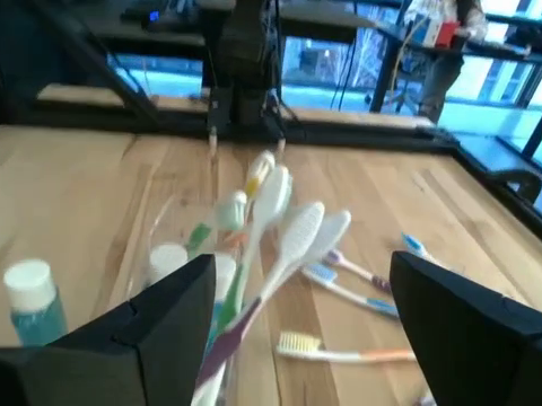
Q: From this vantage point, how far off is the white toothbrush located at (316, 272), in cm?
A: Around 35.2cm.
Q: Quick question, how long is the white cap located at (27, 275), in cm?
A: Around 2.9cm.
